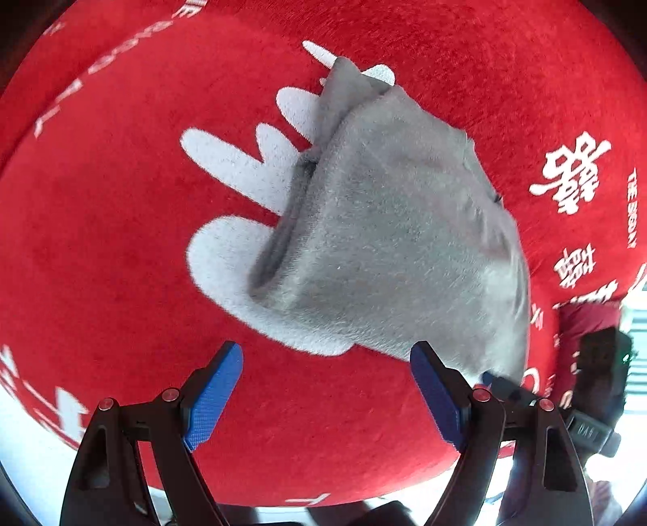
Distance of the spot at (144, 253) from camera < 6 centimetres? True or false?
False.
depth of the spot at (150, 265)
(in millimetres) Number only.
118
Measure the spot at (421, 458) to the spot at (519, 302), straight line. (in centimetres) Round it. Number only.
25
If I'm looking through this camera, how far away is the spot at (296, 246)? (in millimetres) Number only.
146
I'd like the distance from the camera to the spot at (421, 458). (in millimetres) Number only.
210
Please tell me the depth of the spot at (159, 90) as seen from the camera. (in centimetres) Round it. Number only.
13
